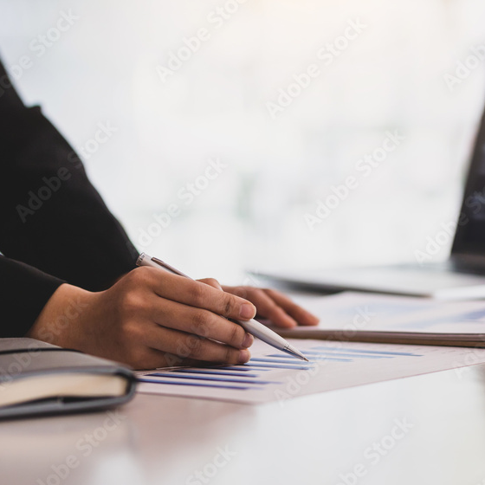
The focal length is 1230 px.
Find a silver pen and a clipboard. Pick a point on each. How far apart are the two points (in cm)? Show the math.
Silver pen: pixel (245, 325), depth ~ 88.3 cm
Clipboard: pixel (484, 339), depth ~ 93.4 cm
Difference in the image plane ~ 18.2 cm
Depth difference = 93.4 - 88.3 = 5.1 cm
Distance = sqrt(difference in the image plane**2 + depth difference**2) = sqrt(18.2**2 + 5.1**2) = 18.9 cm
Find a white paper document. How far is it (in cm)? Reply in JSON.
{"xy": [313, 374], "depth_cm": 84.5}
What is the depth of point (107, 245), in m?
1.133
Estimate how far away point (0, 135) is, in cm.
126.2
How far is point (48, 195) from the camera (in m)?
1.189
